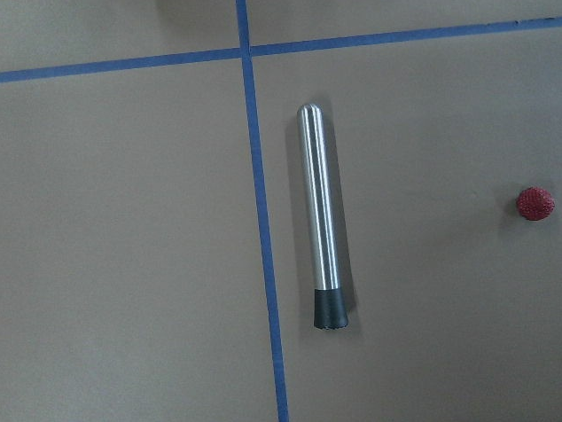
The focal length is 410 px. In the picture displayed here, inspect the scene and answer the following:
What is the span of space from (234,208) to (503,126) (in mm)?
273

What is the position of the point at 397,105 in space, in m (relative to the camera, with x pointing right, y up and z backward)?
(0.113, 0.102, -0.400)

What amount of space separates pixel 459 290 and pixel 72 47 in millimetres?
442

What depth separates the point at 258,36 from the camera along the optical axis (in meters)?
0.399

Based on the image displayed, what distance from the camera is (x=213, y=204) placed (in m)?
0.398

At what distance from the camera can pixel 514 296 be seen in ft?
1.308

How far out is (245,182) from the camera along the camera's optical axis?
39.8 cm

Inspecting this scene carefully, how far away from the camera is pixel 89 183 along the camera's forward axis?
0.397m

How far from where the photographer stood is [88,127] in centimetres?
39.7

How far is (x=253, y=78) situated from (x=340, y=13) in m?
0.105

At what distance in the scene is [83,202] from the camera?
39.7cm

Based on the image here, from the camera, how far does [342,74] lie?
1.310ft

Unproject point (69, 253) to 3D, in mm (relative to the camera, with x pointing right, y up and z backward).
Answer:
(-203, -41, -396)

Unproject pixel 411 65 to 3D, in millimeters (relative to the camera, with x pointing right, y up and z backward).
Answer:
(127, 141, -400)

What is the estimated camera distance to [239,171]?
398 mm

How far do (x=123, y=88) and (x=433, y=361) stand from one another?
398 millimetres

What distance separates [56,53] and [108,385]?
0.324 metres

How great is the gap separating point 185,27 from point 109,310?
28.2 cm
